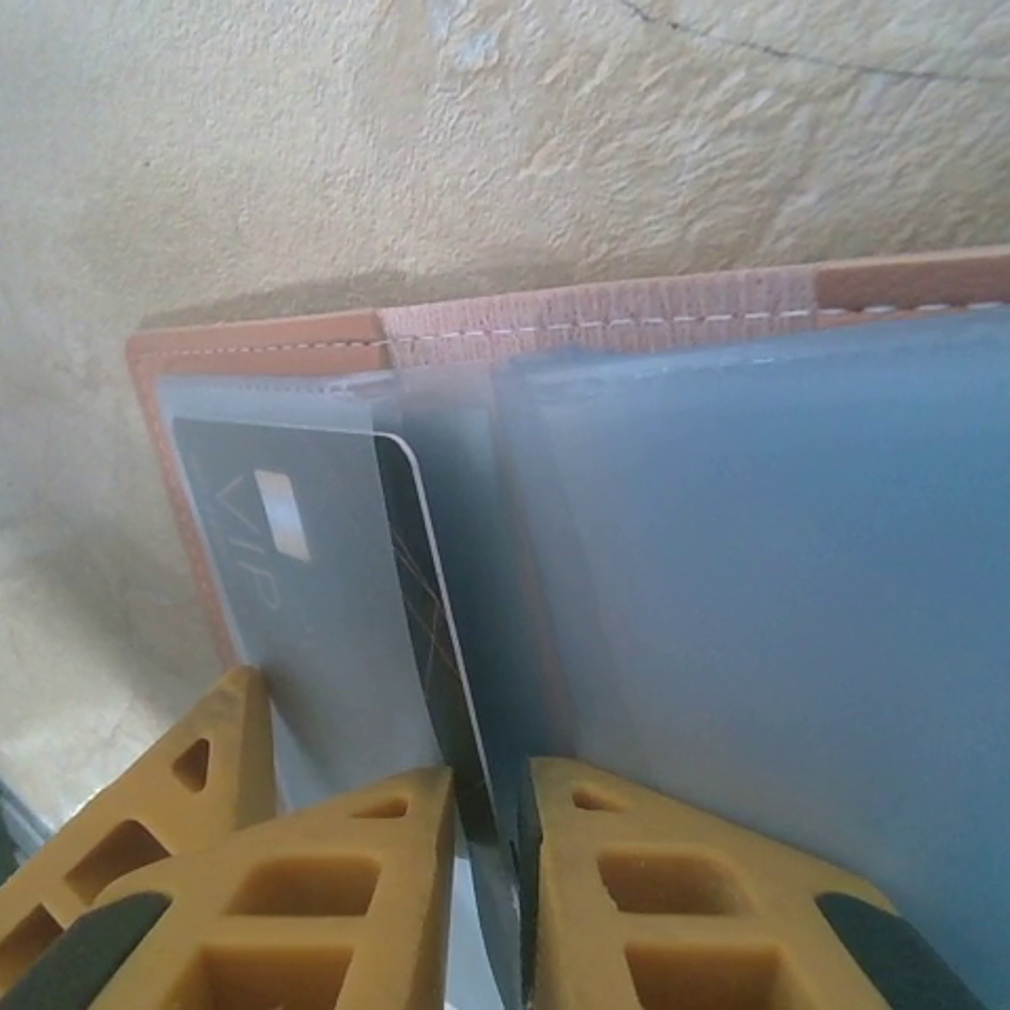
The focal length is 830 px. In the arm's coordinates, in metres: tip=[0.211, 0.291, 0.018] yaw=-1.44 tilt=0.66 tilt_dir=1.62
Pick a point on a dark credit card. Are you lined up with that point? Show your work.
Dark credit card: pixel (440, 674)
Going straight down, the gripper lands at: (493, 798)
Gap right in the image ~ -0.005 m
Gap up in the image ~ 0.016 m
Image right, in the arm's axes = (cos(yaw), sin(yaw)) = (cos(-1.44), sin(-1.44)) = (0.130, -0.991)
Image up, in the arm's axes = (-sin(yaw), cos(yaw)) = (0.991, 0.130)
Move = gap right * image right + gap up * image up = -0.005 * (0.130, -0.991) + 0.016 * (0.991, 0.130) = (0.015, 0.007) m
New position = tip + move = (0.211, 0.291) + (0.015, 0.007) = (0.226, 0.298) m
Length of the move = sqrt(0.015**2 + 0.007**2) = 0.017 m
Lined up (within 0.02 m)? 0.017 < 0.02, so yes
